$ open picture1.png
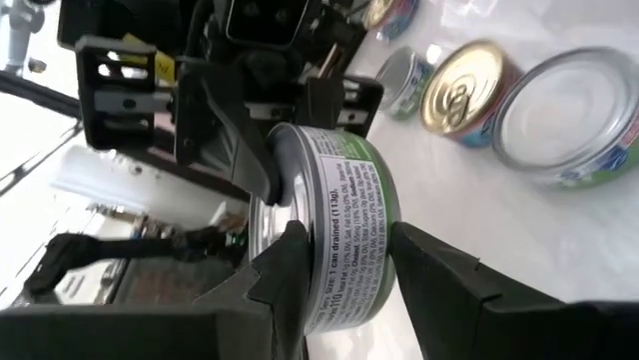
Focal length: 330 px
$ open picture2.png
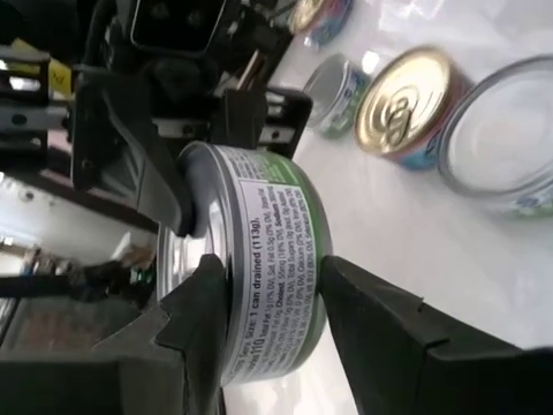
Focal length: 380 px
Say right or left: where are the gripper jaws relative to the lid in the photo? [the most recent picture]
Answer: left
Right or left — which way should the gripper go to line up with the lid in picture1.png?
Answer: right
